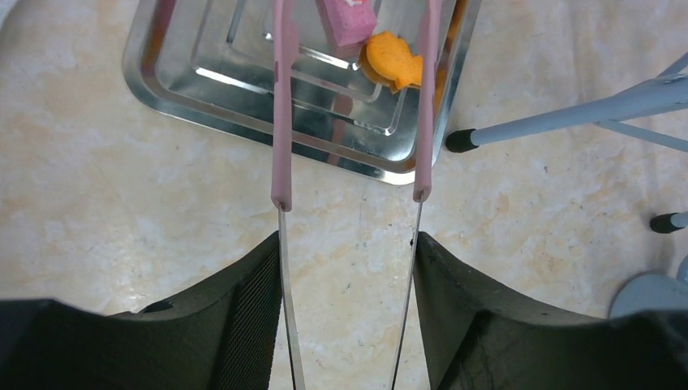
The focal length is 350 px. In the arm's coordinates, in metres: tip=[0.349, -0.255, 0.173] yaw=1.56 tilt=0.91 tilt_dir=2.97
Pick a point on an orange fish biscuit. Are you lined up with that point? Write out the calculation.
Orange fish biscuit: pixel (397, 65)
Where the gripper would land if lowered vertically: (313, 222)
Offset right in the image ~ 0.068 m
Offset up in the image ~ 0.131 m
Image right, in the arm's axes = (cos(yaw), sin(yaw)) = (cos(1.56), sin(1.56)) = (0.011, 1.000)
Image up, in the arm's axes = (-sin(yaw), cos(yaw)) = (-1.000, 0.011)
Move = offset right * image right + offset up * image up = 0.068 * (0.011, 1.000) + 0.131 * (-1.000, 0.011) = (-0.130, 0.069) m
New position = tip + move = (0.349, -0.255) + (-0.130, 0.069) = (0.219, -0.186) m
Distance to move = sqrt((-0.130)**2 + 0.069**2) = 0.147 m
Lined up (within 0.02 m)? 0.147 >= 0.02, so no
